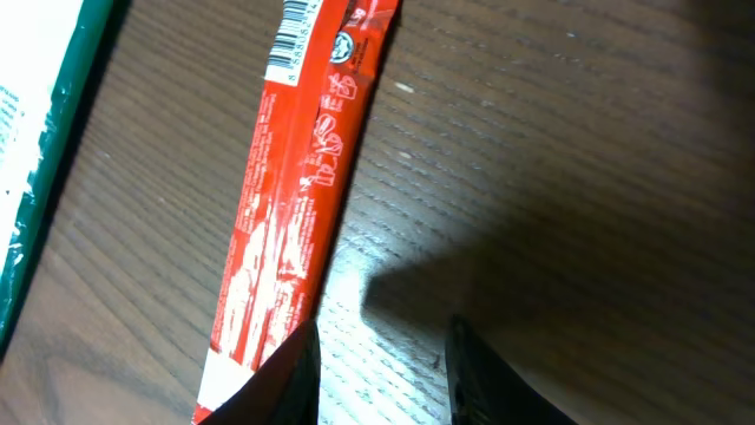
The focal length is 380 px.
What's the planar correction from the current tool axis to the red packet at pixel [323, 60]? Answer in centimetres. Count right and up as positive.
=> [-1.3, 6.5]
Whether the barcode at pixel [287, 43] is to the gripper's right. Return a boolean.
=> false
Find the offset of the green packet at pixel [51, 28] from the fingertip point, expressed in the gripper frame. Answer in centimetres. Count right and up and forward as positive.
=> [-11.0, 7.4, 7.0]
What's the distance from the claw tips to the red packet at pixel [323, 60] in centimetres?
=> 7.5
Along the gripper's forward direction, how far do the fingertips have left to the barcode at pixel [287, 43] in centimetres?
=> 4.0
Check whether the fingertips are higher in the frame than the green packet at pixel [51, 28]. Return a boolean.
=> false
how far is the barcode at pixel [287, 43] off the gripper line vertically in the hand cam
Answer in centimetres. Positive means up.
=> 6.9
